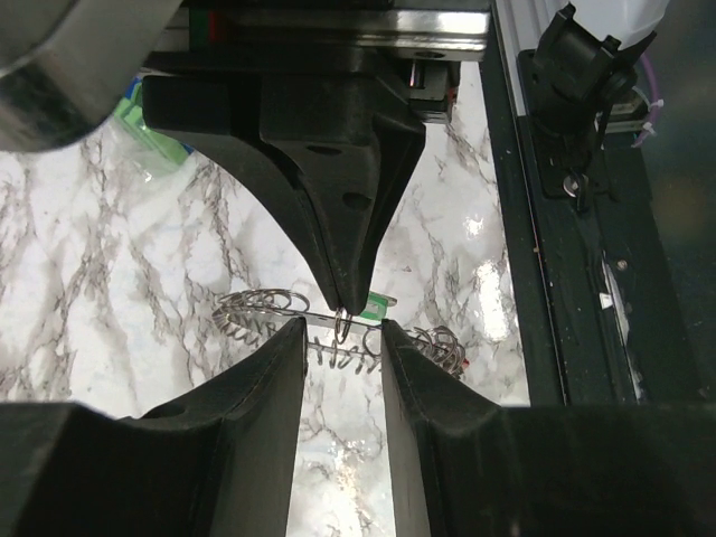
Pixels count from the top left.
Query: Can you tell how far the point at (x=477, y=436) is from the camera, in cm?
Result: About 4.0 cm.
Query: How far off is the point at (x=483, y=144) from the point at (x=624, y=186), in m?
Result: Looks like 0.160 m.
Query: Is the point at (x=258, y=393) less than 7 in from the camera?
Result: Yes
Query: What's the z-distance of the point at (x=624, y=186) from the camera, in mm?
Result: Looks like 479 mm.
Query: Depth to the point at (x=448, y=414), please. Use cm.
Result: The point at (x=448, y=414) sits about 7.2 cm away.
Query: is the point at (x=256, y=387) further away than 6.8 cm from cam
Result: Yes
